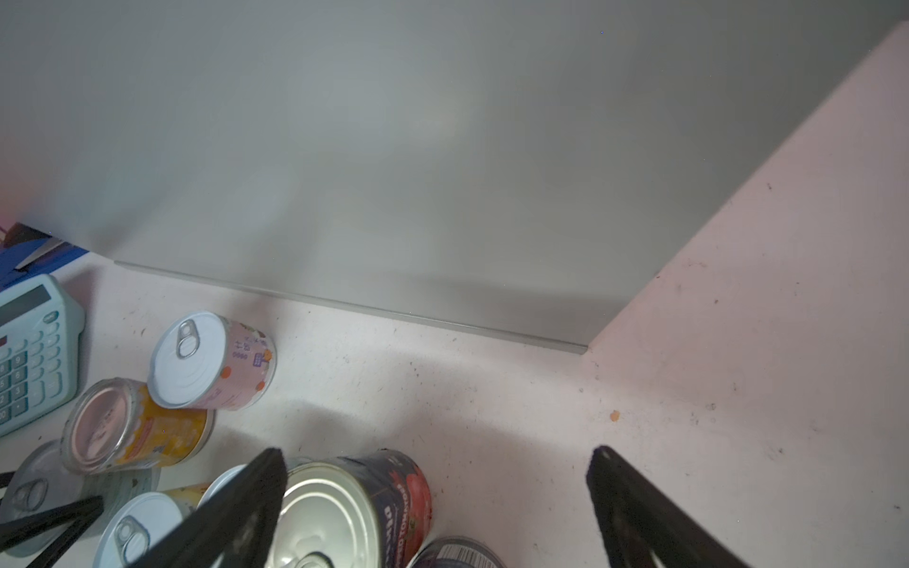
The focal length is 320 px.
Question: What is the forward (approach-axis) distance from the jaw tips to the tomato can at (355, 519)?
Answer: 2.8cm

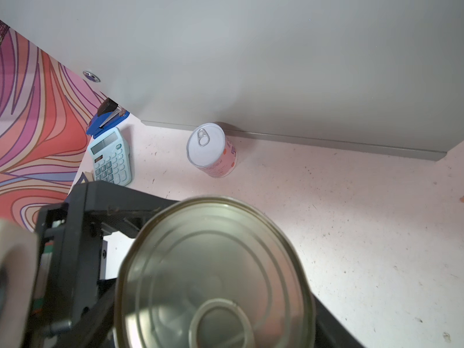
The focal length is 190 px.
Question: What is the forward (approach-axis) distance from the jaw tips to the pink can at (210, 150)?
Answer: 24.0cm

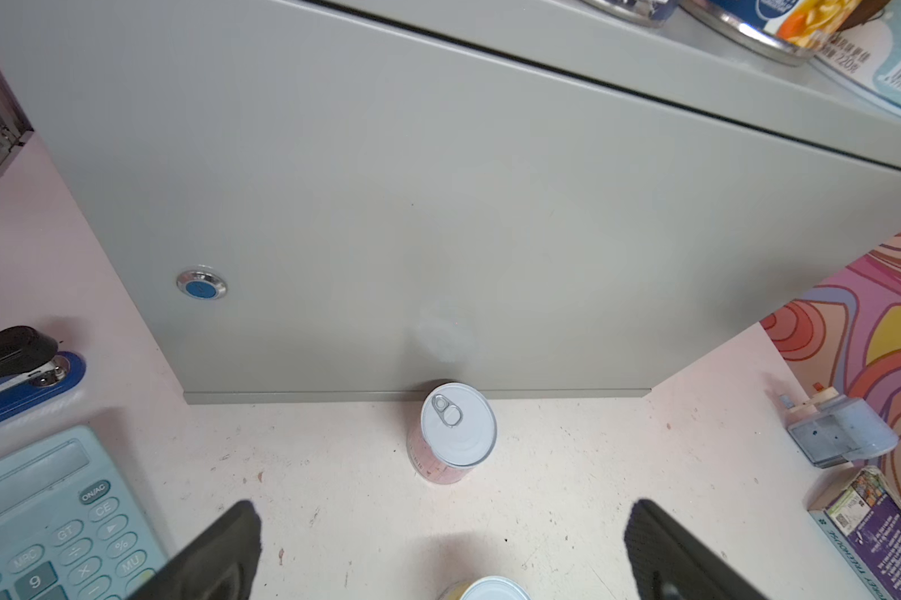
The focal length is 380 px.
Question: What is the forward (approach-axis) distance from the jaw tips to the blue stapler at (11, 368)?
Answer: 18.1cm

